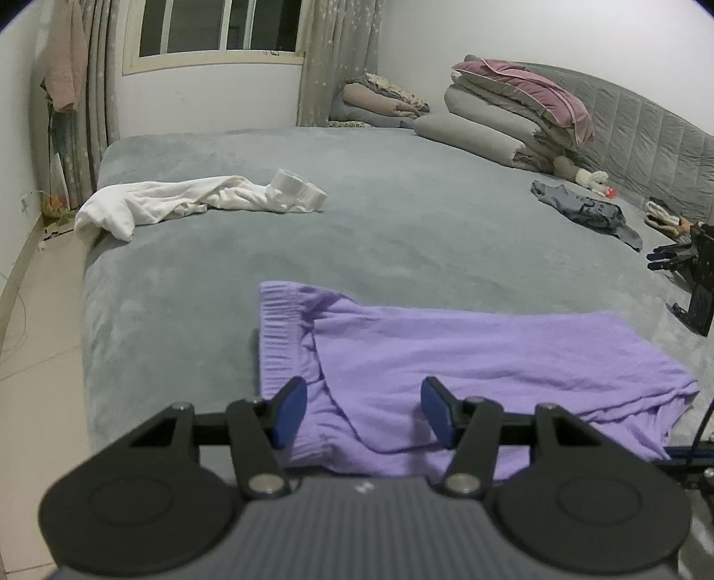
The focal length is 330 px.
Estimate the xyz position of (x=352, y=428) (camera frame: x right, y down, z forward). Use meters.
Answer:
(-0.006, 0.060, 0.155)

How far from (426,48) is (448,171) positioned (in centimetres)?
211.2

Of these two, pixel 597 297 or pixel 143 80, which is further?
pixel 143 80

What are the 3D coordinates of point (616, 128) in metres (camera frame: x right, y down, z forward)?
(1.414, -1.001, 1.259)

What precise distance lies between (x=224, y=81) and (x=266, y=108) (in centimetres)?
42.6

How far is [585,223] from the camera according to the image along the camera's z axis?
678mm

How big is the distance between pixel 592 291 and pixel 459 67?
1552 mm

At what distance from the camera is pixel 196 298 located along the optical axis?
23.9cm

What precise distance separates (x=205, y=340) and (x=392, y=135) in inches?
57.12

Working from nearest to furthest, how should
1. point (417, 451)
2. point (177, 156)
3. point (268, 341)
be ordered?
1. point (417, 451)
2. point (268, 341)
3. point (177, 156)

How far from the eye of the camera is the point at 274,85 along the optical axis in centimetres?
210.5

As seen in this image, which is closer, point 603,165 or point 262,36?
point 603,165

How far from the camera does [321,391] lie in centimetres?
16.8

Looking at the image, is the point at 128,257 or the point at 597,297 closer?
the point at 128,257

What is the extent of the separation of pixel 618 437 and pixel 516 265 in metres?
0.272

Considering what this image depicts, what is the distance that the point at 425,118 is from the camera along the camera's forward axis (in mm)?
1535

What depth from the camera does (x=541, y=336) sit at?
25.9 centimetres

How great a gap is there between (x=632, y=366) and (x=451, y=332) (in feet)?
0.656

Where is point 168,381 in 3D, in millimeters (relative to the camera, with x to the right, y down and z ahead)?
(-117, 44, 170)

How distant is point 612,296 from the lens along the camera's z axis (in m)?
0.374

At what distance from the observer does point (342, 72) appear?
2.258 m

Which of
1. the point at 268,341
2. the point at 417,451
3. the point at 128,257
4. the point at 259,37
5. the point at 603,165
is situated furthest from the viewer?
the point at 259,37

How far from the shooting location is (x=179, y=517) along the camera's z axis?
0.045 metres
